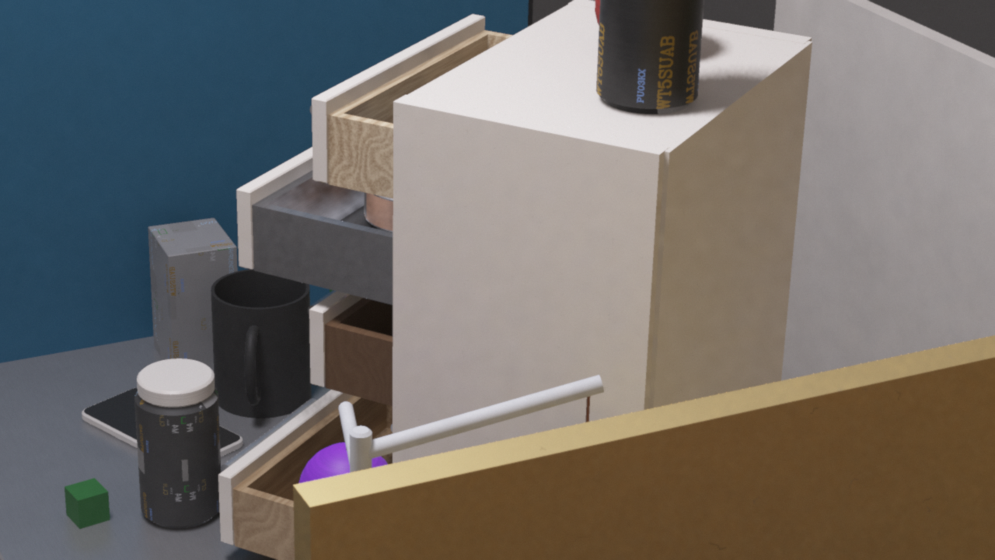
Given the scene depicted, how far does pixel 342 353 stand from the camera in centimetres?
150.9

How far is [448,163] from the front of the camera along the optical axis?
1.370m

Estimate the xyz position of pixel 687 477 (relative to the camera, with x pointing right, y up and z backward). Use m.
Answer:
(0.088, -0.091, -0.927)

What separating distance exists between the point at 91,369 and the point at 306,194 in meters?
0.495

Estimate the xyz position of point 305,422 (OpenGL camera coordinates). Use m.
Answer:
(-0.162, -0.120, -1.696)

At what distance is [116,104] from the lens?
191.0 cm

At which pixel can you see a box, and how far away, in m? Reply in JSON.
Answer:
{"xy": [186, 285], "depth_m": 1.904}

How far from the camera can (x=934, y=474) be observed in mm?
998

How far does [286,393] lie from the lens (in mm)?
1868

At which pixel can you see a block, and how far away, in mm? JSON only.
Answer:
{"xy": [87, 503], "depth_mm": 1679}

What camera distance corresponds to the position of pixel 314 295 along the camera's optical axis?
2.087 meters

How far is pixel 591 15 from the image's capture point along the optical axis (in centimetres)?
157.2

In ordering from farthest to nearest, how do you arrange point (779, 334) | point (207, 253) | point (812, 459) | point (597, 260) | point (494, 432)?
point (207, 253)
point (779, 334)
point (494, 432)
point (597, 260)
point (812, 459)

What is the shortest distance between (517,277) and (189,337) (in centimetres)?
63.2

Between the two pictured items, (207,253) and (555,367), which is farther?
(207,253)

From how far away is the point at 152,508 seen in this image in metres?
1.681

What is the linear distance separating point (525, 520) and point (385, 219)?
70.6 centimetres

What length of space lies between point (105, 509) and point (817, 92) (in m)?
0.926

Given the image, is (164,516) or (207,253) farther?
(207,253)
